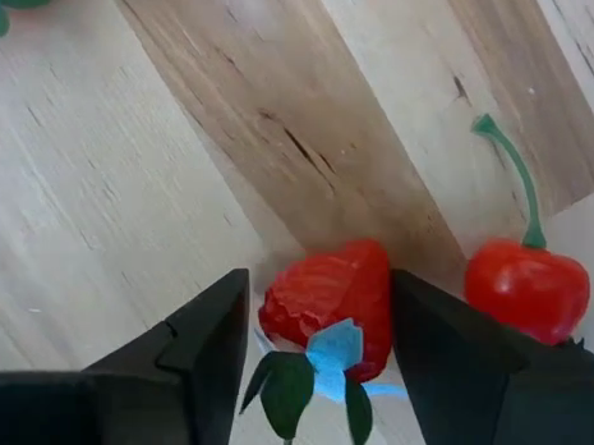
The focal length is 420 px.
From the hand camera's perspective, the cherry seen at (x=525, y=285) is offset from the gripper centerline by 1.0 cm up.
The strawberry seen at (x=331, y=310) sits 1.9 cm from the gripper's fingertips.
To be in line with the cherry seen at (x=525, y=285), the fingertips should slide 4.3 cm right.
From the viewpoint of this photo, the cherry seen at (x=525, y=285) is 9.2 cm away.
